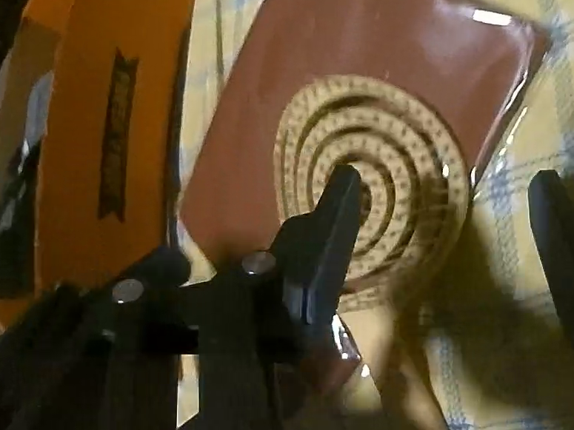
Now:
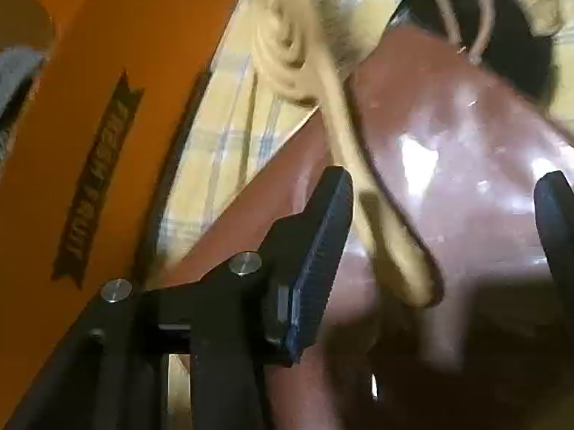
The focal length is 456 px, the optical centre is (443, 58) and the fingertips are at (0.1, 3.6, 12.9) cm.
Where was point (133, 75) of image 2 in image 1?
[126, 48]
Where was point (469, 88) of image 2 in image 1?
out of view
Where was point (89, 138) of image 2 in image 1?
[104, 106]
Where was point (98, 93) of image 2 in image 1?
[103, 72]
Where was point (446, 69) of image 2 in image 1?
out of view
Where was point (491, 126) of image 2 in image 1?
out of view
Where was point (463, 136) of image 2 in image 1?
[354, 6]
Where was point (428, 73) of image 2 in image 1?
out of view
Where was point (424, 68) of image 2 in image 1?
out of view
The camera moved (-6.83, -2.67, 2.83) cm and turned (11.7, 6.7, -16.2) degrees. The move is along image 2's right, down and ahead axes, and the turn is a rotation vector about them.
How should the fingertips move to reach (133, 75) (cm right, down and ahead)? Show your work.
In image 1: (126, 48)
Lens distortion: too large to triangulate
Depth by eye ≈ 17.7 cm
Right of the camera ≈ -14.4 cm
Down from the camera ≈ 0.8 cm
From the fingertips = (right, down, depth) − fingertips = (-14.4, 0.8, 17.7) − (0.1, 3.6, 12.9) = (-14.5, -2.8, 4.8) cm
Between the fingers? no
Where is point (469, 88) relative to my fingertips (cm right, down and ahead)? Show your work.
In image 1: out of view, so can't triangulate
Depth by eye ≈ 16.7 cm
Right of the camera = (x − centre x) × depth ÷ focal length = (469 − 443) × 16.7 ÷ 456 = 1.0 cm
Down from the camera = (y − centre y) × depth ÷ focal length = (88 − 58) × 16.7 ÷ 456 = 1.1 cm
From the fingertips = (right, down, depth) − fingertips = (1.0, 1.1, 16.7) − (0.1, 3.6, 12.9) = (0.9, -2.5, 3.8) cm
Between the fingers? no
